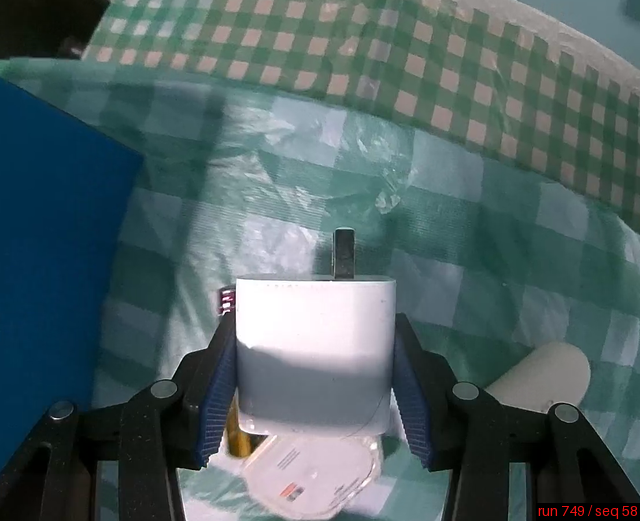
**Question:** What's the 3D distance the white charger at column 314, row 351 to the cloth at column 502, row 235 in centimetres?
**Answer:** Roughly 11.1 cm in a straight line.

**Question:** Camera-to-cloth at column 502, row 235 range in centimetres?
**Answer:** 15.4 cm from the camera.

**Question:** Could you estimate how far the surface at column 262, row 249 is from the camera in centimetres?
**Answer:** Roughly 16.3 cm.

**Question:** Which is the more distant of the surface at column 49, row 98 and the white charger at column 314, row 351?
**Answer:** That would be the surface at column 49, row 98.

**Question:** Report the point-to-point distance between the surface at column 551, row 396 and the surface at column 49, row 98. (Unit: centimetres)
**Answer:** I'd say 33.3 cm.

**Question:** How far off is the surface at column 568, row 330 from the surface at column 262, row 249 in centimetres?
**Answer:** Estimated: 16.4 cm.

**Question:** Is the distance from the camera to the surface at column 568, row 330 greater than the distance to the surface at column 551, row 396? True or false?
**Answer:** true

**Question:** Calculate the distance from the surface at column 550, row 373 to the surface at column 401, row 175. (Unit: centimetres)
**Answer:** It comes to 11.6 cm.

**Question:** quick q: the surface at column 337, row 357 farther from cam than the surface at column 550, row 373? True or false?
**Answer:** false

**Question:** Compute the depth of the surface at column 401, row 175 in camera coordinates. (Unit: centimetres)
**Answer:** It's 15.7 cm away.

